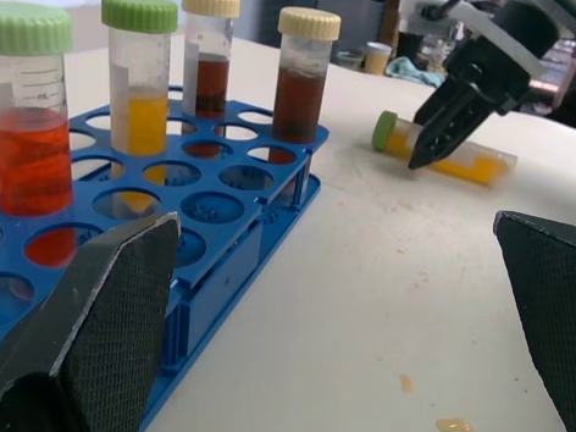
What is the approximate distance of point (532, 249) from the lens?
0.09m

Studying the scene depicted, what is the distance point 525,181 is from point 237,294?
1.001 feet

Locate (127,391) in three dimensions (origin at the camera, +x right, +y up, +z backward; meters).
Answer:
(-0.025, -0.027, -0.076)

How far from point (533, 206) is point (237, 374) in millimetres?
286

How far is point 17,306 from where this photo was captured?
193 millimetres

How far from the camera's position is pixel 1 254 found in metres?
0.17

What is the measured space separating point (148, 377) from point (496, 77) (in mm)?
329

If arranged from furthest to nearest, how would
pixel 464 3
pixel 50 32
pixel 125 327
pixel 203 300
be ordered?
pixel 464 3 → pixel 203 300 → pixel 50 32 → pixel 125 327

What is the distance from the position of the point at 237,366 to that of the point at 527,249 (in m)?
0.14

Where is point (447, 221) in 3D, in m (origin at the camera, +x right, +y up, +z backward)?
(0.109, -0.004, -0.331)

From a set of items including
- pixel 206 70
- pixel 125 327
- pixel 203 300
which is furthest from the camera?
pixel 206 70

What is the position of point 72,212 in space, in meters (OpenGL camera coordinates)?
(-0.086, 0.001, -0.192)

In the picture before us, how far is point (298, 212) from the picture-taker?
0.989 ft

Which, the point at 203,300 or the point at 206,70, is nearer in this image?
the point at 203,300

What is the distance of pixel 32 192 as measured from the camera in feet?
0.60

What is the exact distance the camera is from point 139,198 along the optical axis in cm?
21.8

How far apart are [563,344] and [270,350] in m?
0.14

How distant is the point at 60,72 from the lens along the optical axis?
0.562 feet

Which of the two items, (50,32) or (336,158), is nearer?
(50,32)

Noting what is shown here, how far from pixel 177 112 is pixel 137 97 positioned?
0.08 metres

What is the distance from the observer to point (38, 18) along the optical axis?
15.3cm

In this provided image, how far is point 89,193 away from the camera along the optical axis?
0.21 m

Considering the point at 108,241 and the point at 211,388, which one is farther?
the point at 211,388
